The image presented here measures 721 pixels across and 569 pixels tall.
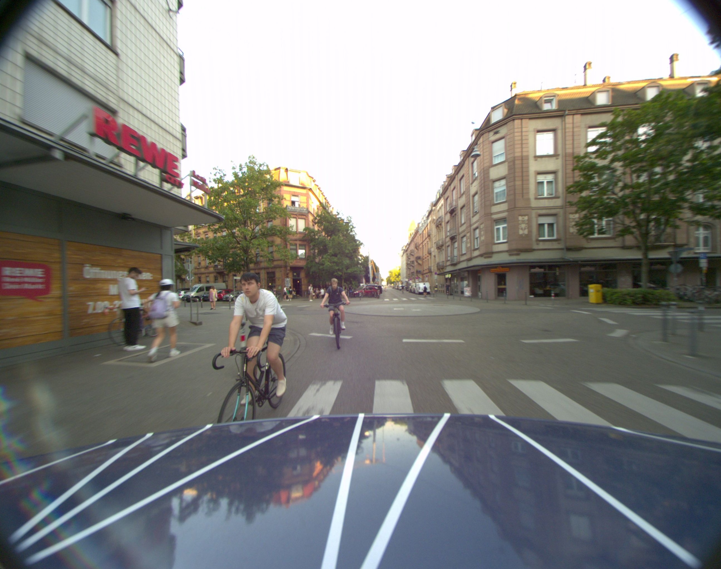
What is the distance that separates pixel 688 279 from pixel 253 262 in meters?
43.1

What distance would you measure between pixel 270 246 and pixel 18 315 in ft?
84.5

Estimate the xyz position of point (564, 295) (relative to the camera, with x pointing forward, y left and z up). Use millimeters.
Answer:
(20991, -16804, -656)

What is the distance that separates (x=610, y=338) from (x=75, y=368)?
13064mm

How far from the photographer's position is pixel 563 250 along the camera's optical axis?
68.2 feet

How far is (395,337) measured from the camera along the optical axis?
25.2 ft

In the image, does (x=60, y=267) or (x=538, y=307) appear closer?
(x=60, y=267)

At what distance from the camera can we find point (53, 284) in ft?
17.4

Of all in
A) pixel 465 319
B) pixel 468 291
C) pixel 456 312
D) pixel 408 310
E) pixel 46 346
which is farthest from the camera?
pixel 468 291

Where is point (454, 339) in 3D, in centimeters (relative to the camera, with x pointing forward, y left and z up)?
(722, -265, -149)

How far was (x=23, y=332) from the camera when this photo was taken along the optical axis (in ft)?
15.9

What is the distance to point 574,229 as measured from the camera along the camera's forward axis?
20660mm

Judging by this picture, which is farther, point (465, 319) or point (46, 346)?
point (465, 319)

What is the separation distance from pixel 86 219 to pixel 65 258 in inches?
41.0

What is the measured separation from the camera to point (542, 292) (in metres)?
21.1

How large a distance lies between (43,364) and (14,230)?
266 cm

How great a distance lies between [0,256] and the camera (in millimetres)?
4584

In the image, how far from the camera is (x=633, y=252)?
66.6ft

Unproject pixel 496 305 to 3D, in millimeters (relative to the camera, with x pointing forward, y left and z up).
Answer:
(18576, -9895, -1332)

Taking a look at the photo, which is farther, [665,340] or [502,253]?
[502,253]

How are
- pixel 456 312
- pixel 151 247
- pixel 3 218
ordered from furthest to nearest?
pixel 456 312 → pixel 151 247 → pixel 3 218

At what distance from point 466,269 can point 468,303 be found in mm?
6719

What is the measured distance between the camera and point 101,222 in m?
6.24
